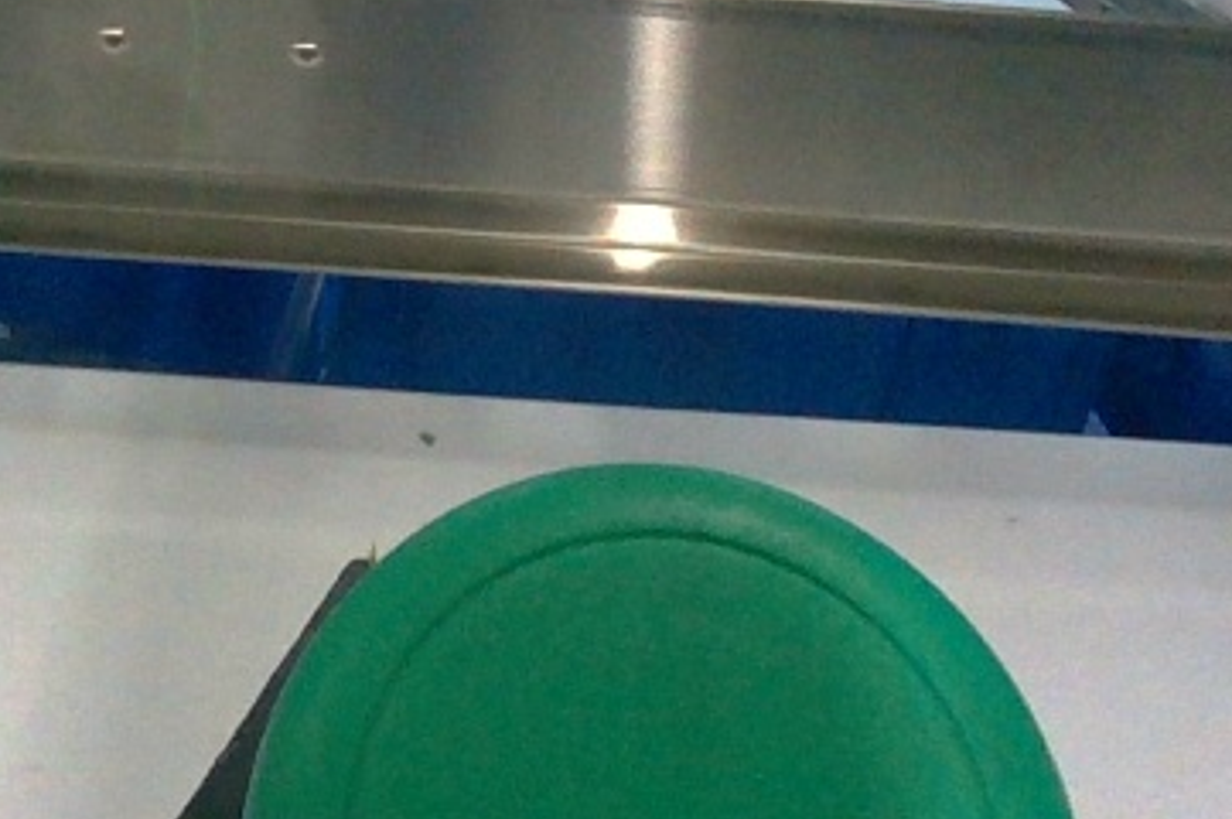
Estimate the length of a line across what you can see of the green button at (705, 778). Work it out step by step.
Actual size ~ 4.0 cm
Edge pixels: (250, 778), (1059, 778)
Size in the image = 1059 - 250 = 809 px
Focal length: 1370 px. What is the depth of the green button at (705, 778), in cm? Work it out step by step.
Depth = focal length * actual size / size in the image = 1370 * 4.0 / 809 = 6.8 cm
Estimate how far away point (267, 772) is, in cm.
6.7
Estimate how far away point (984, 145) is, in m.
0.39
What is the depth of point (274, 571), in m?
0.42
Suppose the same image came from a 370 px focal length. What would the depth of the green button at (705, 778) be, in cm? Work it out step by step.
Depth = focal length * actual size / size in the image = 370 * 4.0 / 809 = 1.8 cm
